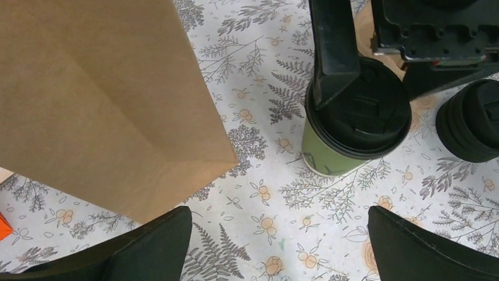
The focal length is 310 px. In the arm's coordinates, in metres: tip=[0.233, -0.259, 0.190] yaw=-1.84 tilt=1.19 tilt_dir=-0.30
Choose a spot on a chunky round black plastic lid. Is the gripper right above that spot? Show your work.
Chunky round black plastic lid: at (362, 123)
Going straight down, the gripper lands at: (267, 239)
Offset right in the picture: about 0.065 m
Offset up in the picture: about 0.076 m
Picture right, in the arm's axes = (cos(yaw), sin(yaw)) = (cos(-1.84), sin(-1.84)) = (-0.266, -0.964)
Picture up, in the arm's axes = (-sin(yaw), cos(yaw)) = (0.964, -0.266)
Move = offset right * picture right + offset up * picture up = 0.065 * (-0.266, -0.964) + 0.076 * (0.964, -0.266) = (0.056, -0.083) m
Target = tip + move = (0.233, -0.259) + (0.056, -0.083) = (0.289, -0.342) m
Distance to move = sqrt(0.056^2 + (-0.083)^2) = 0.100 m
Lined up (within 0.02 m)? 0.100 >= 0.02, so no
